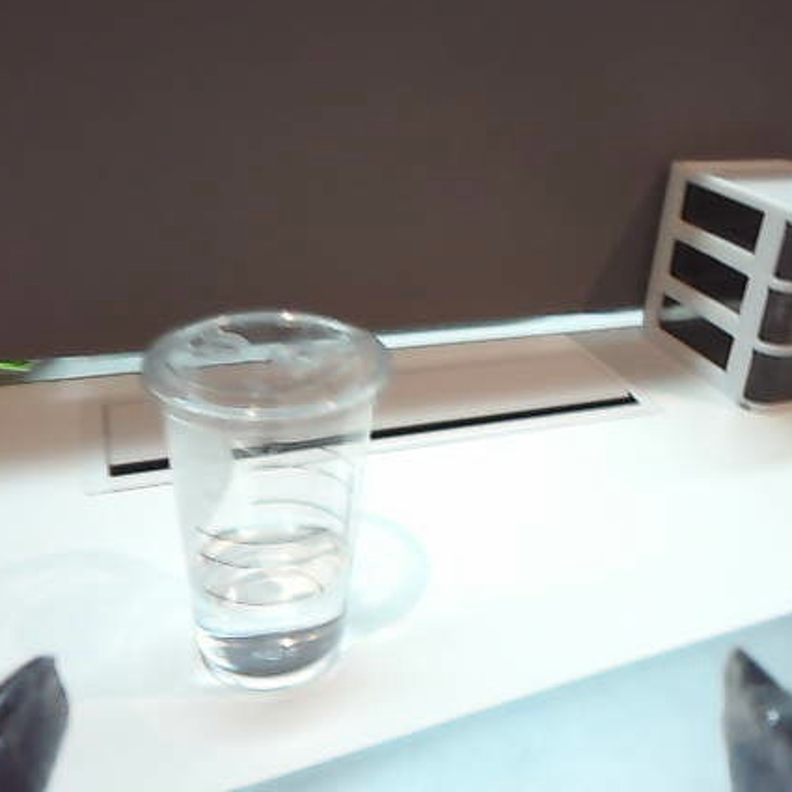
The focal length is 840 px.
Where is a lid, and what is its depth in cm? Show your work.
Pixel: (267, 360)
Edge pixels: (144, 365), (388, 365)
Span in the image = 388 - 144 = 244 px
Physical span ≈ 9.2 cm
Distance = focal length * physical span / span in the image = 840 * 9.2 / 244 = 31.7 cm
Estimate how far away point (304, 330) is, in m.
0.358
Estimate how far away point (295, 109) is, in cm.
56.8
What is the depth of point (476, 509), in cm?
49.9
